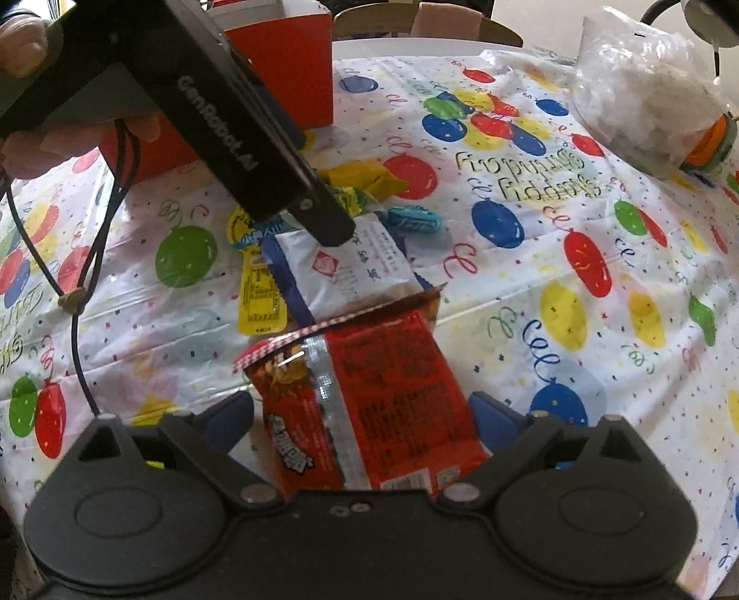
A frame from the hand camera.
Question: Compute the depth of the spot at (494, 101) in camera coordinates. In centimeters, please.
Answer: 31.7 centimeters

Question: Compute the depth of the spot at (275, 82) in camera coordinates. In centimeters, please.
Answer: 22.0 centimeters

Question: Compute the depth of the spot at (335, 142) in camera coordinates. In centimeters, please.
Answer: 25.8 centimeters

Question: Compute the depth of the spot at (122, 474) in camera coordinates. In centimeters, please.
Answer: 5.2 centimeters

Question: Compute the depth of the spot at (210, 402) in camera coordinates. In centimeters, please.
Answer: 15.4 centimeters

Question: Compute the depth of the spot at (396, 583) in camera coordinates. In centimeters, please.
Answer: 3.7 centimeters

